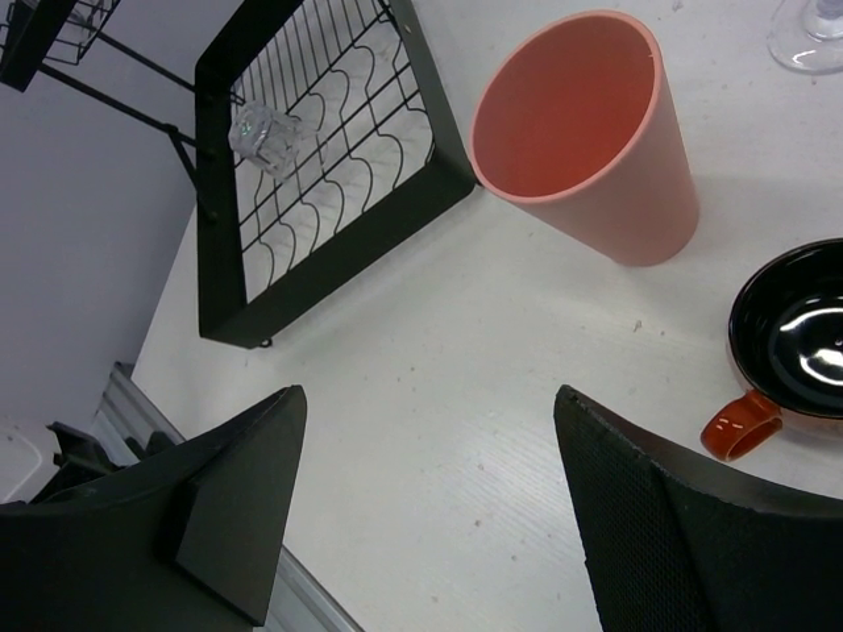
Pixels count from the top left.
### How much distance separates the camera from the orange-red mug at (785, 321)? I need it in cm. A rough figure will do.
24

### Estimate how far the orange-red mug at (785, 321) sits to the left or right of the gripper tips. I need it in cm. A rough figure will do. Use signs: + is left.
-17

